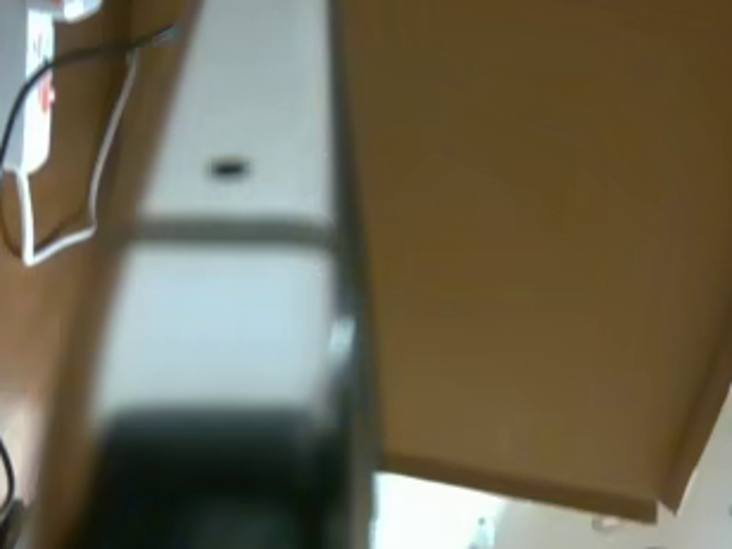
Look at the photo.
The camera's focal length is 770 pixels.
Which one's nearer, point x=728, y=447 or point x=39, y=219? Point x=39, y=219
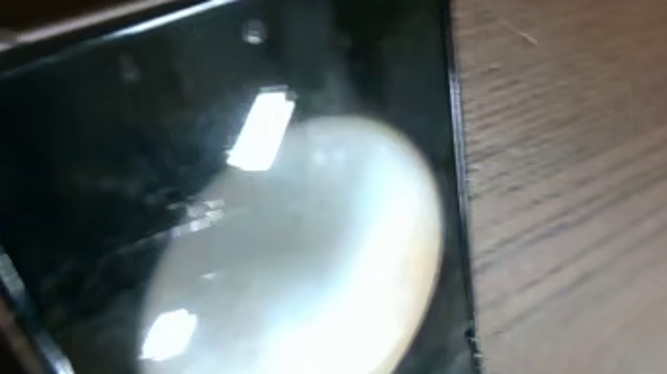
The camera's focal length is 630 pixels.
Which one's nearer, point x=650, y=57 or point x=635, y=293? Point x=650, y=57
